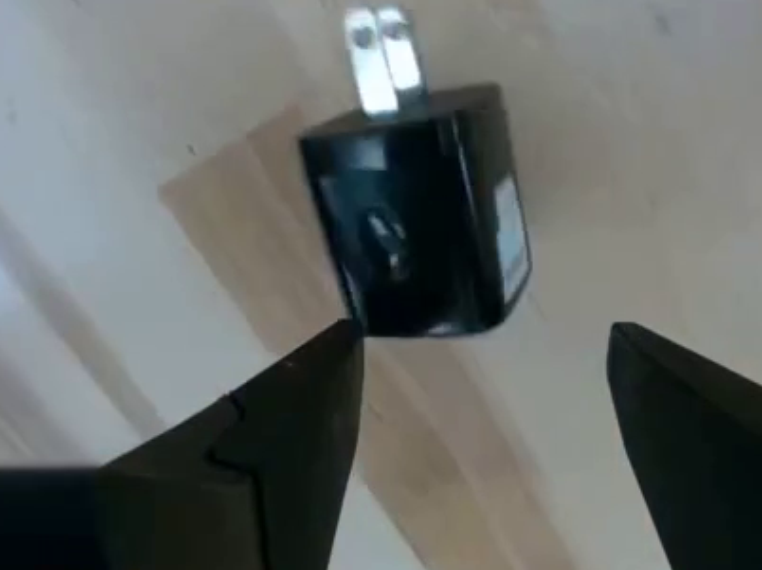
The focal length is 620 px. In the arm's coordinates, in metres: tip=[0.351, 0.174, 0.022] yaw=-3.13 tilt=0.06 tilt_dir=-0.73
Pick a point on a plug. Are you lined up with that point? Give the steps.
Plug: pixel (419, 230)
Going straight down, the gripper lands at: (488, 338)
Gap right in the image ≈ -0.012 m
Gap up in the image ≈ 0.020 m
Image right, in the arm's axes = (cos(yaw), sin(yaw)) = (cos(-3.13), sin(-3.13)) = (-1.000, -0.012)
Image up, in the arm's axes = (-sin(yaw), cos(yaw)) = (0.012, -1.000)
Move = gap right × image right + gap up × image up = -0.012 × (-1.000, -0.012) + 0.020 × (0.012, -1.000) = (0.012, -0.020) m
Goal = tip + move = (0.351, 0.174) + (0.012, -0.020) = (0.363, 0.154) m
Distance to move = √(0.012² + (-0.020)²) = 0.023 m
Lined up (within 0.02 m)? 0.023 ≥ 0.02, so no
